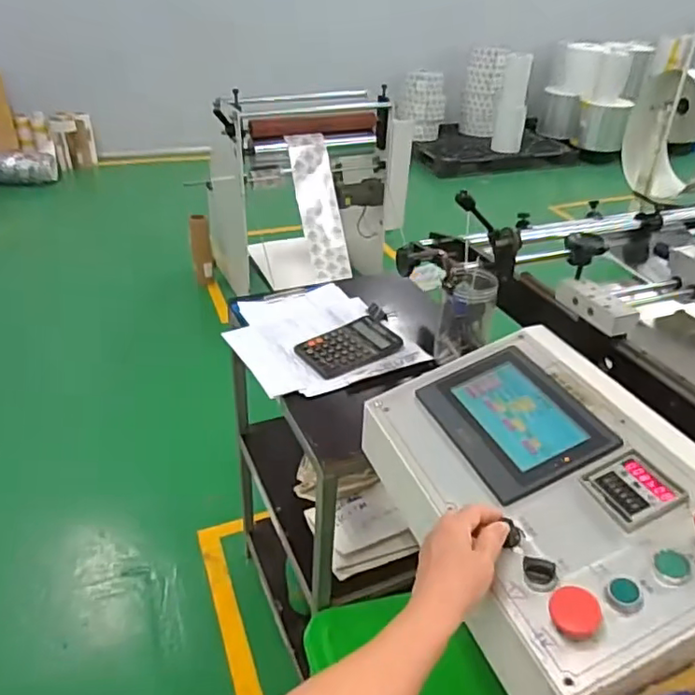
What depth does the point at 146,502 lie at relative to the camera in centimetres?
180.1

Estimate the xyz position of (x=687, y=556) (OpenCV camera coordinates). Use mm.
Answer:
(301, 184, 522)

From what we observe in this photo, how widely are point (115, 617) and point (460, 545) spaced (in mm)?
1337

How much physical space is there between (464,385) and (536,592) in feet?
0.926

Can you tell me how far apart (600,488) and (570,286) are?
32.2 centimetres

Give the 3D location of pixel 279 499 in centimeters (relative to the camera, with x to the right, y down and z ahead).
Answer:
(-14.4, 32.3, 125.8)

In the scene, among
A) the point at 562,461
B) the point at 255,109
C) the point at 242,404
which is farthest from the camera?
the point at 255,109

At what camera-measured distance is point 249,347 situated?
3.488 feet

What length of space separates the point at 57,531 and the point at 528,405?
4.714ft

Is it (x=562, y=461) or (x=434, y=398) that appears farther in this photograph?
(x=434, y=398)

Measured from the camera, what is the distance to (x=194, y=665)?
1.458 meters

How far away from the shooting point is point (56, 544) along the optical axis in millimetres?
1609

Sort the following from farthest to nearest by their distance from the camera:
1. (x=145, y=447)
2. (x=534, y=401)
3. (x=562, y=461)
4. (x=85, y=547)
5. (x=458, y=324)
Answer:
(x=145, y=447) → (x=85, y=547) → (x=458, y=324) → (x=534, y=401) → (x=562, y=461)

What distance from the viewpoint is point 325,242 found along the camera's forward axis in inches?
100.23

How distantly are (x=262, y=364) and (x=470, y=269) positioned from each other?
39.4 cm

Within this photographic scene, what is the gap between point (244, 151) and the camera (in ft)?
8.498

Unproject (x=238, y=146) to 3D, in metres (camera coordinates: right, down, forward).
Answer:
(-0.455, -0.841, 2.471)

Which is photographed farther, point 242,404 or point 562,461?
point 242,404

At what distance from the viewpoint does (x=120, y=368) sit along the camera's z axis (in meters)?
1.891

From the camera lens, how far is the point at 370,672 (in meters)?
0.384

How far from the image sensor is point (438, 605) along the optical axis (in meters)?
0.458

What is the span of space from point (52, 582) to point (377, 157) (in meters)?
2.165
